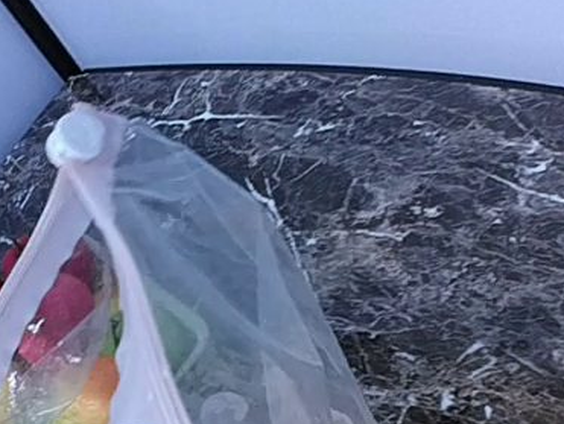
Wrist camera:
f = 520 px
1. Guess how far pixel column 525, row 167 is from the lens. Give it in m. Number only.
0.430
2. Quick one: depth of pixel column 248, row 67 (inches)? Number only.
25.8
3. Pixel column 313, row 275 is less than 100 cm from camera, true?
yes
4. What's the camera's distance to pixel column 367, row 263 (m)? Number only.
0.425
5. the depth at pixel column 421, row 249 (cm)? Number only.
41.6
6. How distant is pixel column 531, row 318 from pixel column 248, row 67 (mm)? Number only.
461
